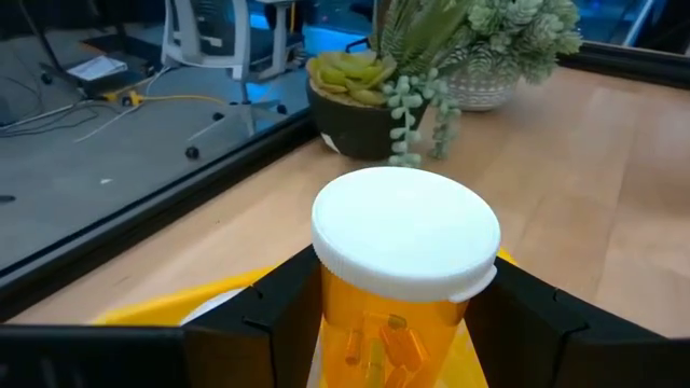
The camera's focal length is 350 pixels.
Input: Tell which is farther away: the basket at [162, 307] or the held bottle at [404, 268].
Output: The basket.
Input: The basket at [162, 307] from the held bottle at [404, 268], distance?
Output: approx 3.5 inches
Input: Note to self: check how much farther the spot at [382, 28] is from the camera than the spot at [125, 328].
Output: The spot at [382, 28] is 9.3 inches farther back.
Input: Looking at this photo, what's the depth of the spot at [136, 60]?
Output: Looks like 108.0 inches.
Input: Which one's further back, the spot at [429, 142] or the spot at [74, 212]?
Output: I think the spot at [74, 212].
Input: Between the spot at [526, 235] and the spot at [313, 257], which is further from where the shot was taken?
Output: That would be the spot at [526, 235].
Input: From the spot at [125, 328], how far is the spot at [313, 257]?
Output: 2.3 inches
